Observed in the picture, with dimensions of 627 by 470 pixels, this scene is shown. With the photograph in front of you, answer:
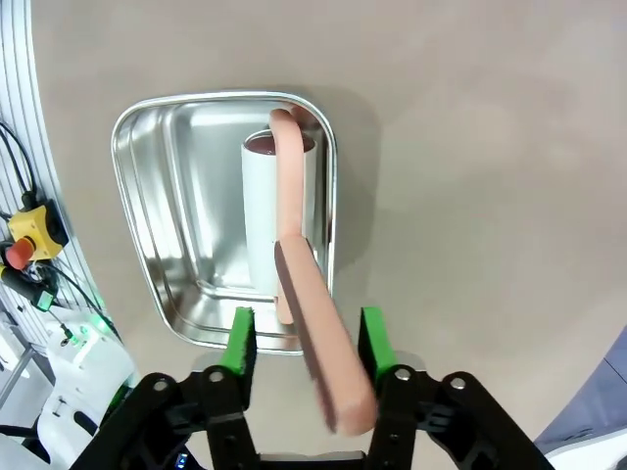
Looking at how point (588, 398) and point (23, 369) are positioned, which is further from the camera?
point (588, 398)

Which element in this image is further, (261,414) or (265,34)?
(261,414)

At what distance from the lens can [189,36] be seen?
191 millimetres

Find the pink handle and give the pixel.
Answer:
[318,334]

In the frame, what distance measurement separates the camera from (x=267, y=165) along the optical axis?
0.610 feet

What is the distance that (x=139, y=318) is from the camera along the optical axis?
337 mm

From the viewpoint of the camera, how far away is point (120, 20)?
18.3 cm

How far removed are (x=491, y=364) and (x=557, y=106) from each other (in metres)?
0.265

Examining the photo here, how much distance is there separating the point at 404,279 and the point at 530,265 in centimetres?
11.1

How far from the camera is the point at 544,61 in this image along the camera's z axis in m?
0.176

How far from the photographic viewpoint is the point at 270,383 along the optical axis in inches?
14.62

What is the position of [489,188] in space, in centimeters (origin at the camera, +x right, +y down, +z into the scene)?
(12.4, -3.7, 22.9)

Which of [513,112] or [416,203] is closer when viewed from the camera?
[513,112]

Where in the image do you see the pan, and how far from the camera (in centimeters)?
[148, 196], 21.3 centimeters

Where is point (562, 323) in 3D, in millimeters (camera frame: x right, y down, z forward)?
(253, 84, 293)

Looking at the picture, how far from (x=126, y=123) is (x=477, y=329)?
12.82 inches

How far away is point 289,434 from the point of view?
440 millimetres

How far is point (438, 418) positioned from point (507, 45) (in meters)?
0.211

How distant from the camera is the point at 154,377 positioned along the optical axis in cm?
9.7
